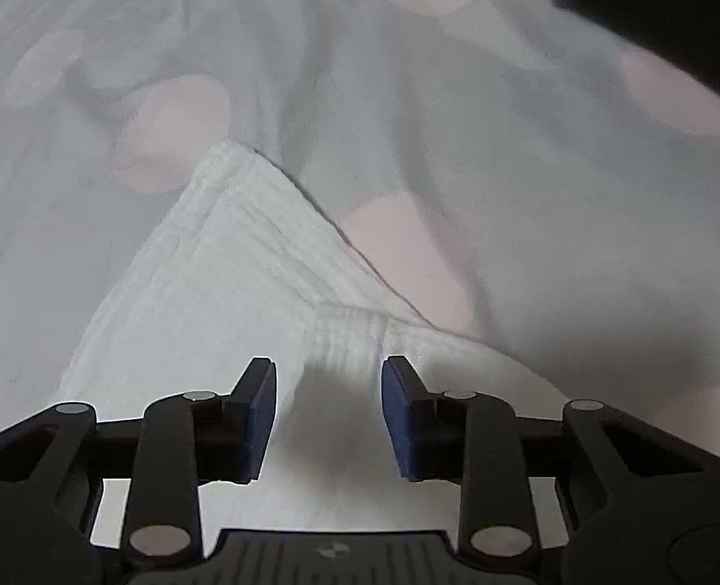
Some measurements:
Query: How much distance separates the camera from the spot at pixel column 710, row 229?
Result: 0.198 meters.
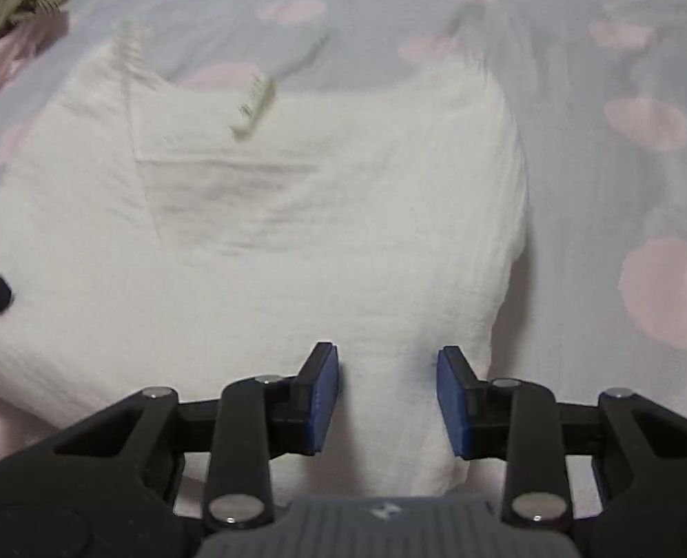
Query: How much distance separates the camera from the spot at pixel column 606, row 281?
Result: 0.226 meters.
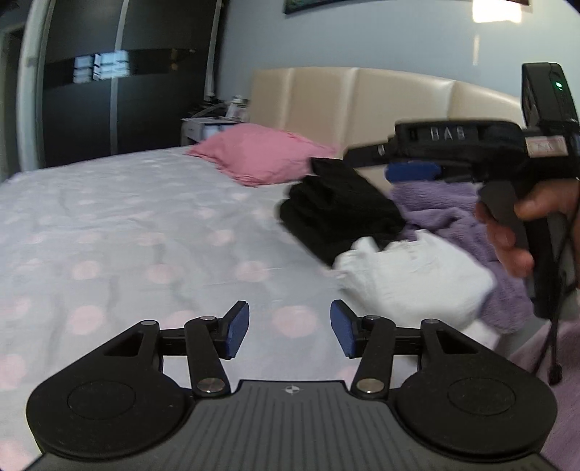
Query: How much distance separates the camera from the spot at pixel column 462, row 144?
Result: 0.122 meters.
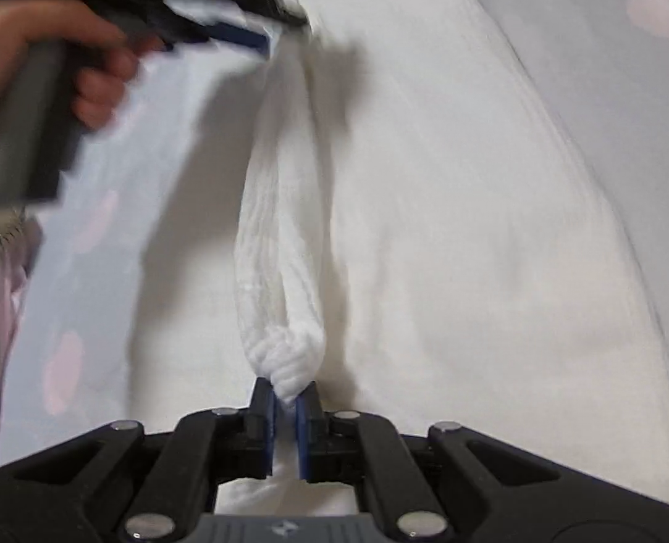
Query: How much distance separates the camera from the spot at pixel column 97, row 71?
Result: 0.163 meters.
